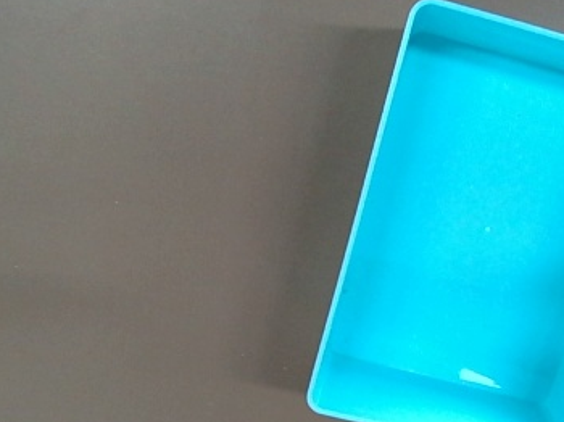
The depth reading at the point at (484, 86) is 51.9cm.
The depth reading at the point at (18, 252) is 59.5cm.
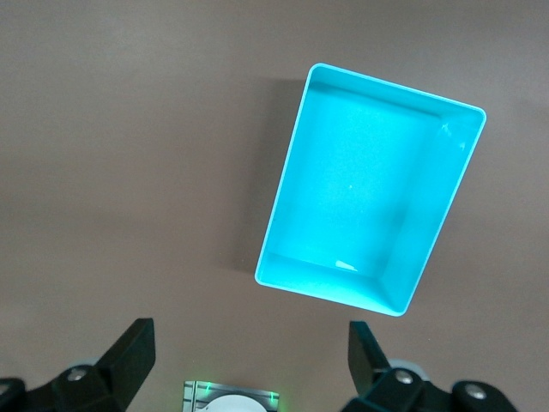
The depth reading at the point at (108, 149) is 54.4cm.
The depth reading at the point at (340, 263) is 59.5cm.
